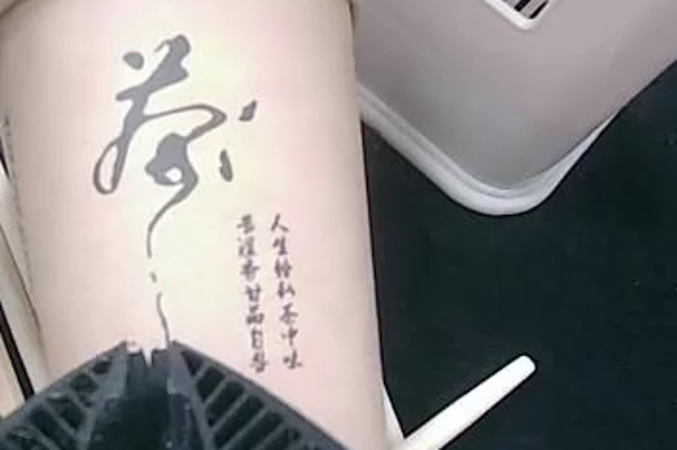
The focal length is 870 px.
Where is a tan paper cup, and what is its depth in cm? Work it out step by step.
Pixel: (163, 41)
Edge pixels: (19, 200), (363, 178)
Span in the image = √((363 − 19)² + (200 − 178)²) = 345 px
Physical span ≈ 5.9 cm
Depth = focal length × physical span ÷ span in the image = 870 × 5.9 ÷ 345 = 14.9 cm
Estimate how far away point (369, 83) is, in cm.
21.0
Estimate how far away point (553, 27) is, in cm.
16.1
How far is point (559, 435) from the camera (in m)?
0.191
